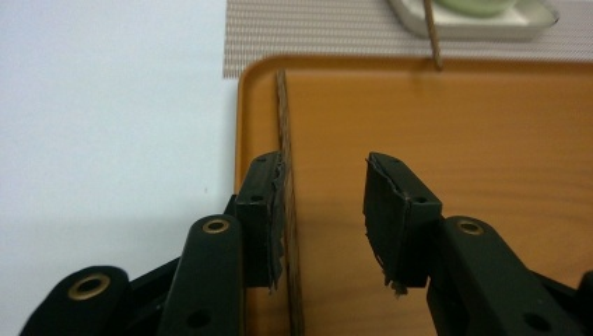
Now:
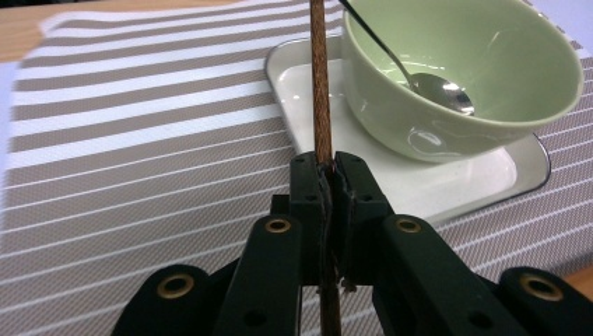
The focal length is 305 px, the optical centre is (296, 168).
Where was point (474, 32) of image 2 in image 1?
out of view
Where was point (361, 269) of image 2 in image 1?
on the gripper
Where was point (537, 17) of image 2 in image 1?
out of view
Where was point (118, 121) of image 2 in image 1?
out of view
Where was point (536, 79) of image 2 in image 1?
out of view
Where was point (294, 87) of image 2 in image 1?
out of view
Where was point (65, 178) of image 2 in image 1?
out of view
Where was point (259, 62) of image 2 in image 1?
out of view
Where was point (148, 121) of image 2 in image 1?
out of view
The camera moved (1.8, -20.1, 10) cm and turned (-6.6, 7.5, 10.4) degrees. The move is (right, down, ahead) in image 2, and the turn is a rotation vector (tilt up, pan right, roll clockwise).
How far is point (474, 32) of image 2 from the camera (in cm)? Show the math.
Match in image 1: out of view, so can't triangulate
Depth ≈ 19.3 cm
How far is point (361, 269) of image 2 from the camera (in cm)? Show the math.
Match in image 1: it moves with the camera, so can't triangulate
Depth ≈ 8.1 cm
